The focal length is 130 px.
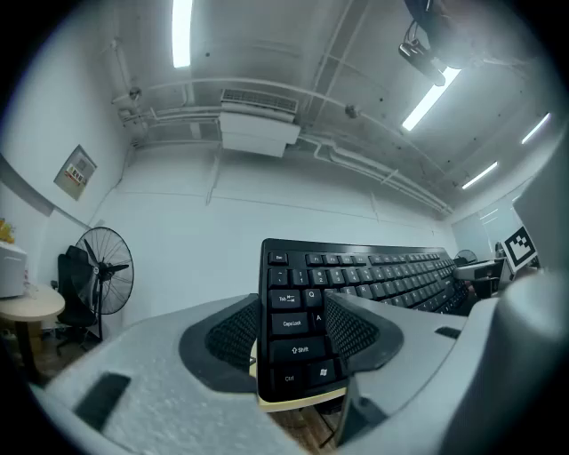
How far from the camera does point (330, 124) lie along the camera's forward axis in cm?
175.1

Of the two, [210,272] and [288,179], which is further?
[288,179]

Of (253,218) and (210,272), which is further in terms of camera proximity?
(253,218)

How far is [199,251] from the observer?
1240mm

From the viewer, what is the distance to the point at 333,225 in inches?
69.73

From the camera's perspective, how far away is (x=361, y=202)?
2.108 metres

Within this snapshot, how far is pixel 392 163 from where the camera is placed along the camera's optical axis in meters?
2.259

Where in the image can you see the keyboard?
[356, 275]

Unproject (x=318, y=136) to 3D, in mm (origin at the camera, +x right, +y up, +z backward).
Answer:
(392, 1211, -1551)

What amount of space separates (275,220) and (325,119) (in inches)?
68.64

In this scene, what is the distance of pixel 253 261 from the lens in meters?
1.352

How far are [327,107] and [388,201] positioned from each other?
209.8 cm

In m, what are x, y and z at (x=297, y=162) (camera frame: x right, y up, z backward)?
(0.139, 1.084, -2.074)

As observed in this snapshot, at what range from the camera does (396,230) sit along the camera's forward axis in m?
2.109

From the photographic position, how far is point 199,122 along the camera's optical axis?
1.369 m

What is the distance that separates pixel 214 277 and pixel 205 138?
200.0 cm

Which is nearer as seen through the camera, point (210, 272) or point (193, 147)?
point (210, 272)

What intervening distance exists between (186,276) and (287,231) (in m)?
1.201
